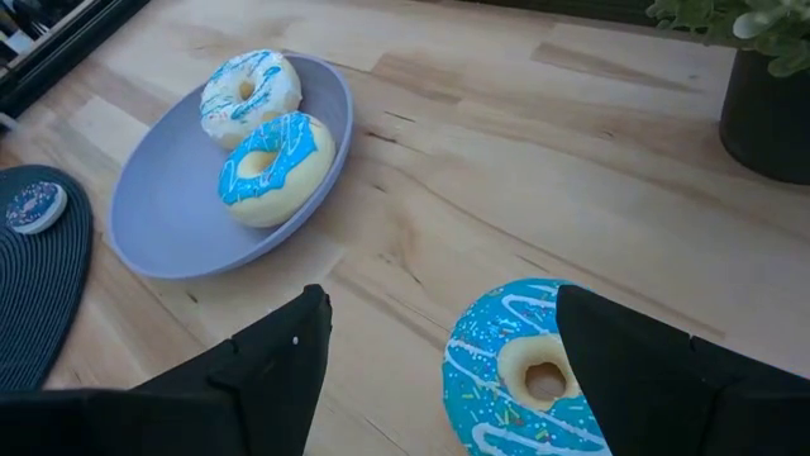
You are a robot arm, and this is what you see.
Left of the end effector or right of it, where's the lavender plate at x=151, y=222?
=> Left.
In your own frame, how far and which ways do you need to move to touch the white donut at x=253, y=86, in m? Round it.
=> 0.12 m to the left; 0.05 m up; 0.23 m forward.
what's the forward distance to the lavender plate at x=151, y=222 from the fingertips along the gripper's axis
I need it in m. Round it.
=> 0.19 m.
